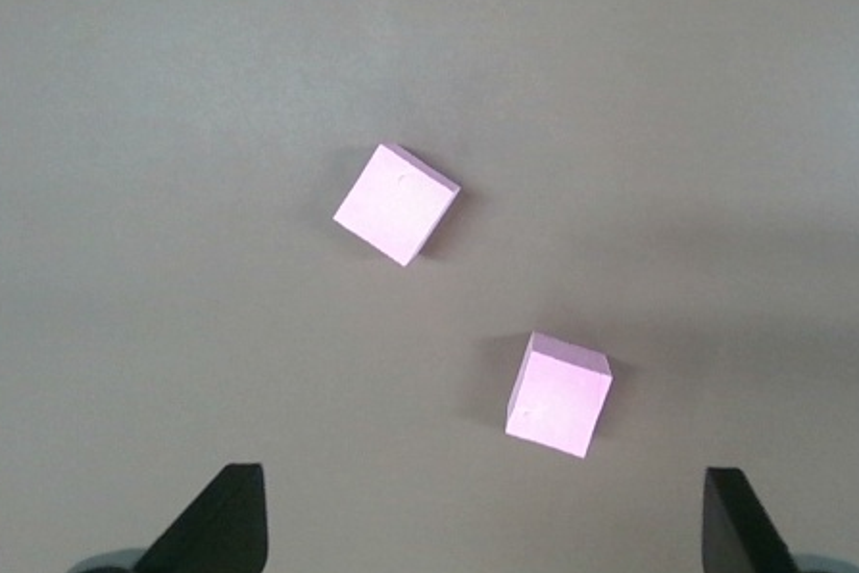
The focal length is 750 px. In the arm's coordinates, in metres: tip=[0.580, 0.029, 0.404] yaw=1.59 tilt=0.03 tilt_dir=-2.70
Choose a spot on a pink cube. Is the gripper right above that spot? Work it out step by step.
Pink cube: at (398, 200)
Going straight down, the gripper lands at: (524, 274)
Error right in the picture ≈ -0.084 m
Error up in the picture ≈ 0.061 m
Picture right, in the arm's axes = (cos(yaw), sin(yaw)) = (cos(1.59), sin(1.59)) = (-0.019, 1.000)
Picture up, in the arm's axes = (-sin(yaw), cos(yaw)) = (-1.000, -0.019)
Move = error right * picture right + error up * picture up = -0.084 * (-0.019, 1.000) + 0.061 * (-1.000, -0.019) = (-0.059, -0.085) m
Target = tip + move = (0.580, 0.029) + (-0.059, -0.085) = (0.521, -0.056) m
Length of the move = sqrt((-0.059)^2 + (-0.085)^2) = 0.103 m
Lined up (within 0.02 m)? 0.103 >= 0.02, so no
